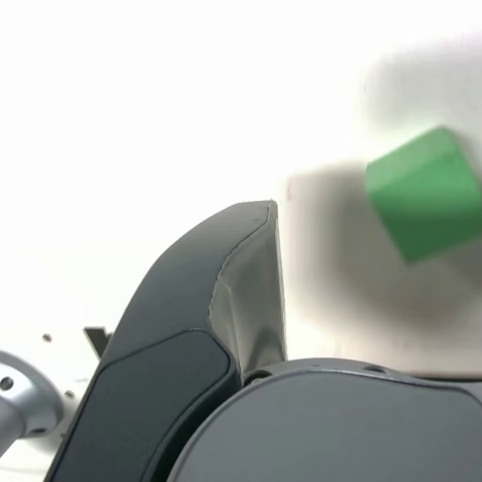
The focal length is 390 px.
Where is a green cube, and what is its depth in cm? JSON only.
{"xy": [426, 195], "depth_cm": 16.1}
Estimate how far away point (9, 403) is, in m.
0.333
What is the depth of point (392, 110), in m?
0.183
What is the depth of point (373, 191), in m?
0.166
